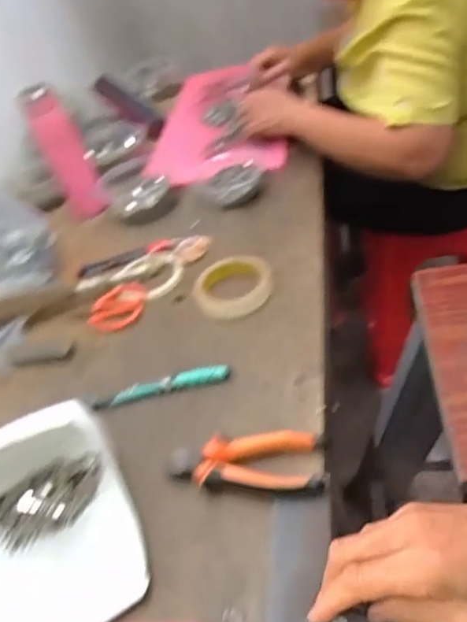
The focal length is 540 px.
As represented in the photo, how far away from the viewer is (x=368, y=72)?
0.848 m

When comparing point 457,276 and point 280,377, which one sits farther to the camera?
point 457,276

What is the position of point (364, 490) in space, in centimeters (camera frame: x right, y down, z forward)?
(27.5, 37.4, 112.8)

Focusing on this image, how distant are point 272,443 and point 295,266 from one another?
301 millimetres

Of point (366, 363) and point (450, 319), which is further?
point (366, 363)

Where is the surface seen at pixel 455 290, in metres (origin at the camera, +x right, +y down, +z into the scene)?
(0.275, -0.026, 0.652)

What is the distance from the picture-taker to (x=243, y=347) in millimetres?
599

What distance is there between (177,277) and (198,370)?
204mm

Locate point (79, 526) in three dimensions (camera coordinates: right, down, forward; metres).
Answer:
(-0.135, 0.189, 0.488)

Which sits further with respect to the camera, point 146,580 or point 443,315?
point 443,315

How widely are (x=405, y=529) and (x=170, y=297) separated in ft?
1.566

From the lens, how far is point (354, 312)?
144.5cm

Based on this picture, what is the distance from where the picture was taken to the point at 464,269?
669 millimetres

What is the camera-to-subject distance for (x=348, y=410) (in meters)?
1.360

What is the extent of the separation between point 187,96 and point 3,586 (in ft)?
3.646

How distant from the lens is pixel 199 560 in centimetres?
45.0

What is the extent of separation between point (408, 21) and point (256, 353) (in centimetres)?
55.1

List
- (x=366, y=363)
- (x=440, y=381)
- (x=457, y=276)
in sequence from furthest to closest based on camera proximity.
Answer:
(x=366, y=363) > (x=457, y=276) > (x=440, y=381)

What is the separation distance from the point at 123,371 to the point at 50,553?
0.214 metres

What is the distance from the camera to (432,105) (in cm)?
75.9

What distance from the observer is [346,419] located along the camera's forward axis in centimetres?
135.5

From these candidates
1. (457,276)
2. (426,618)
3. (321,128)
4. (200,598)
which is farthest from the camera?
(321,128)

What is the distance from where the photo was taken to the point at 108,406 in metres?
0.591
